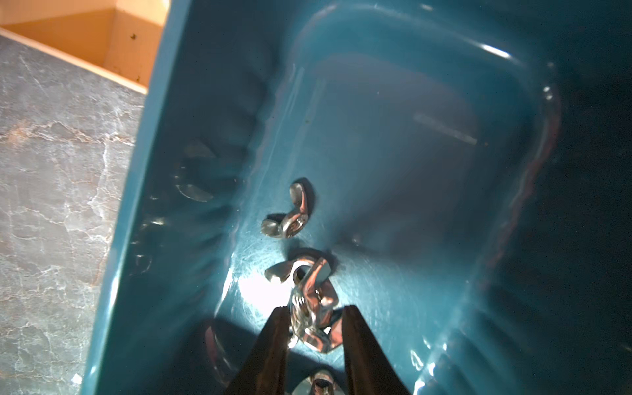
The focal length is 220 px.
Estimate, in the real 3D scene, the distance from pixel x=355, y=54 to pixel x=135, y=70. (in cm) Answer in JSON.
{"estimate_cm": 12.4}
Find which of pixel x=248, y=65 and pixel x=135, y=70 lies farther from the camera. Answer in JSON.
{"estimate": "pixel x=135, y=70"}
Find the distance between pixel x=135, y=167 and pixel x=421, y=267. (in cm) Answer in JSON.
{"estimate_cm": 14.1}
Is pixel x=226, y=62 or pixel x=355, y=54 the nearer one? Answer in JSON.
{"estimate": "pixel x=226, y=62"}
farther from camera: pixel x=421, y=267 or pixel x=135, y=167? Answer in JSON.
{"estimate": "pixel x=421, y=267"}
